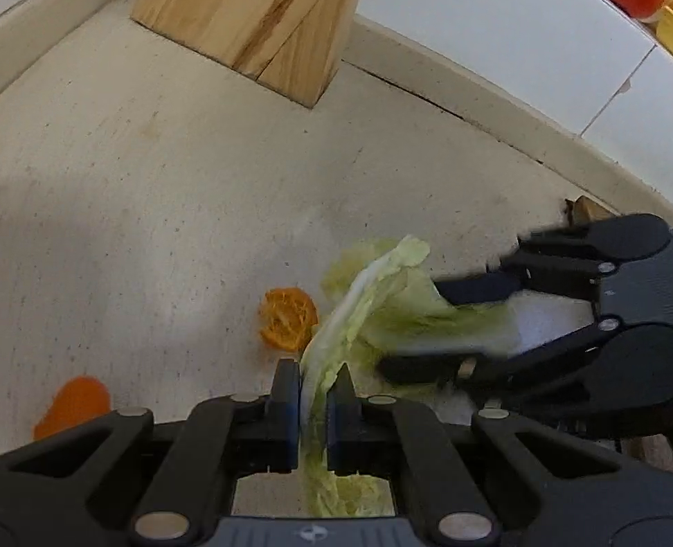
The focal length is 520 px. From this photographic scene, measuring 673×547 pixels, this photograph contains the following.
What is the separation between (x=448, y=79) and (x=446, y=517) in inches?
16.38

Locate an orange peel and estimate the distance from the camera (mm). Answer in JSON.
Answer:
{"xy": [285, 315], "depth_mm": 225}

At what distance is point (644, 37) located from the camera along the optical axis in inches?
14.30

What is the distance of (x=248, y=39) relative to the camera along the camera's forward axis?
1.044 ft

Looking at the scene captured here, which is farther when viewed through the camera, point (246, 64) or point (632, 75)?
point (632, 75)

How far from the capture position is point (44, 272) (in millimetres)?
197

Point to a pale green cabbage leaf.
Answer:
[340,493]

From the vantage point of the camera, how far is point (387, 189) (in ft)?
1.091

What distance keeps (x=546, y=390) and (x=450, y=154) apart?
256mm

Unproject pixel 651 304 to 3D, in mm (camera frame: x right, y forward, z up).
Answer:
(126, 178, -14)

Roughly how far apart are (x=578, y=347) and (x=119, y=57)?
31.4 cm

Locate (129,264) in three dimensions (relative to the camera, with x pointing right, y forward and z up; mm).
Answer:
(-93, 218, 3)

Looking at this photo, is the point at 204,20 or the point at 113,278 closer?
the point at 113,278

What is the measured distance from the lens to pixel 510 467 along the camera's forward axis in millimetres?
76

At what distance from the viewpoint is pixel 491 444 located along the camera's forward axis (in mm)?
84

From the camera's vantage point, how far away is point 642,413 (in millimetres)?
153

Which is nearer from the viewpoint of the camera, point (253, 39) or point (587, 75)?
point (253, 39)

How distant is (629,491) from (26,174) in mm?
264

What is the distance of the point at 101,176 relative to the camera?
239 mm
